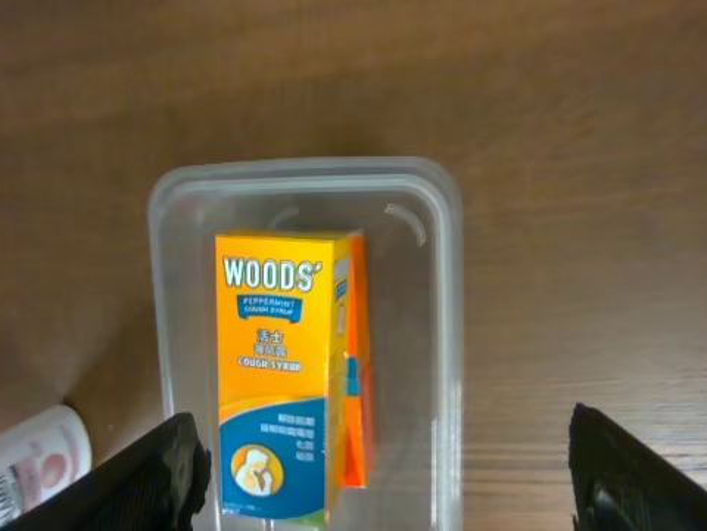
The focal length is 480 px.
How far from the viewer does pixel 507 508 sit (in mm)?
302

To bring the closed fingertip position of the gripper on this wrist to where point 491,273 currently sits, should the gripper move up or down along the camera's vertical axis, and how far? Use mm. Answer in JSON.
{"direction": "up", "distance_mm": 30}

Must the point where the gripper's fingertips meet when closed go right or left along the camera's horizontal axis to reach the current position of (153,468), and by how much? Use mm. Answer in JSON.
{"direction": "left", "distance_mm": 35}

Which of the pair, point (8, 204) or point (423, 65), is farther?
point (8, 204)

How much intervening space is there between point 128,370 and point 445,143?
264 mm

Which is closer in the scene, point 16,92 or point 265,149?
point 265,149

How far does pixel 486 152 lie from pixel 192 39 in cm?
19.6

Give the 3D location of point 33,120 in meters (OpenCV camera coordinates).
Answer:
(-0.218, -0.099, 0.327)

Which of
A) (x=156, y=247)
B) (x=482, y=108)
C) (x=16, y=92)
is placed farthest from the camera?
(x=16, y=92)

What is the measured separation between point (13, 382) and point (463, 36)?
0.392 m

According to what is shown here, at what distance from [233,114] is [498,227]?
0.178 m

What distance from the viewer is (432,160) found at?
283mm

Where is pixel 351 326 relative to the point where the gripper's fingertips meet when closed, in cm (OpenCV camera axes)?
(-0.3, -0.3, 15.6)

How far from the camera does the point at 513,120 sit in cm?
27.2

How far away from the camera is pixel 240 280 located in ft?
0.725

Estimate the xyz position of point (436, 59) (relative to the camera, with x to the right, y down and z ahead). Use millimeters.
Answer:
(49, -120, 276)

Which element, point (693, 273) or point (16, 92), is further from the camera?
point (16, 92)

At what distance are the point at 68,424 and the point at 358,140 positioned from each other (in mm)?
278

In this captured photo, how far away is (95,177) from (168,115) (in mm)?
68

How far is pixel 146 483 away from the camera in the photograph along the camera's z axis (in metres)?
0.077

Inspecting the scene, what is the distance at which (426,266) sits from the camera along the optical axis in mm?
291

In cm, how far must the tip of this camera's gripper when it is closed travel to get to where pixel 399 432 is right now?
22.7

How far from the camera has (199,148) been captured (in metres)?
0.308

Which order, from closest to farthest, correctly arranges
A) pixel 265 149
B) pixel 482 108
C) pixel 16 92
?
pixel 482 108
pixel 265 149
pixel 16 92

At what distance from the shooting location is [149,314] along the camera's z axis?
0.330 meters

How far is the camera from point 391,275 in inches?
11.66

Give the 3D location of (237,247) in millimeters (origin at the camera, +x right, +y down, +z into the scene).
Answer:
(-52, -8, 219)
